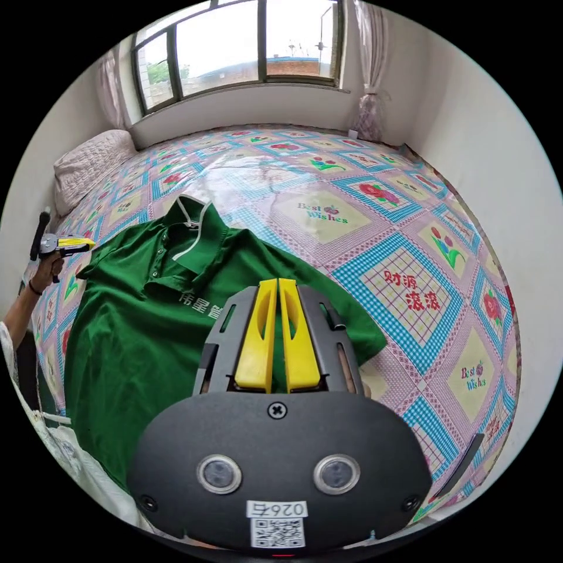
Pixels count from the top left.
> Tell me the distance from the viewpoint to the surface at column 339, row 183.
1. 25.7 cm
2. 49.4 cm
2
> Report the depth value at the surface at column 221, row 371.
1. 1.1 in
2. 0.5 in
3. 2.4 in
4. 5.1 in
3
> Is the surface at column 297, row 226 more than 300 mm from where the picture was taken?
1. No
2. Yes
2
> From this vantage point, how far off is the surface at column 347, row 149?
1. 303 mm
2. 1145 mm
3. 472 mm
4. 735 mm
4
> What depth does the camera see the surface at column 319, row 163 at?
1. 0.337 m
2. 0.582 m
2
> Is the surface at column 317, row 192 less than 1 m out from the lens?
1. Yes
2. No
1
